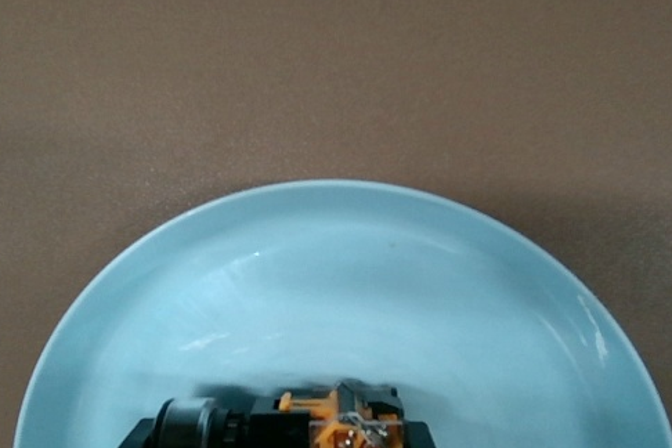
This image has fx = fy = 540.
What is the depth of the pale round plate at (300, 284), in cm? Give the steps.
True size: about 16.2 cm
Edges: (56, 331), (656, 395)
Apparent size = sqrt((656 - 56)^2 + (395 - 331)^2) = 603 px
Depth = focal length * true size / apparent size = 540 * 16.2 / 603 = 14.5 cm
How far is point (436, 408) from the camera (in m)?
0.16
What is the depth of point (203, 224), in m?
0.15
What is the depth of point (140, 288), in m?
0.15
